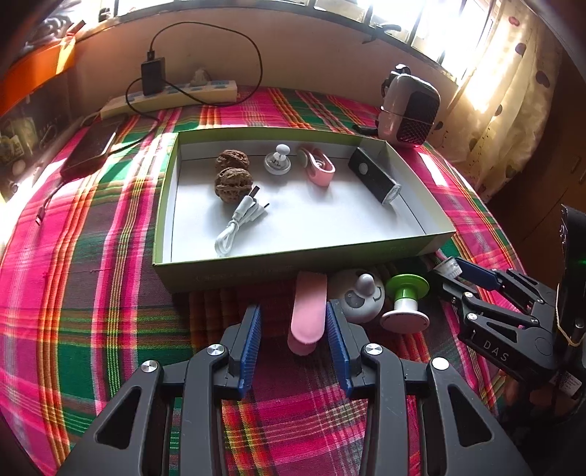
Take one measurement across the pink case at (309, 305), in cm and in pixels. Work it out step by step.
Actual size ≈ 5.0 cm
Endpoints: (302, 356), (315, 272)
Size in pixels = √((315 - 302)² + (356 - 272)²) = 85 px
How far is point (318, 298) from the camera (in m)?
0.12
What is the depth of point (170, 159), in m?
0.15
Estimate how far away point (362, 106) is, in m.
0.46
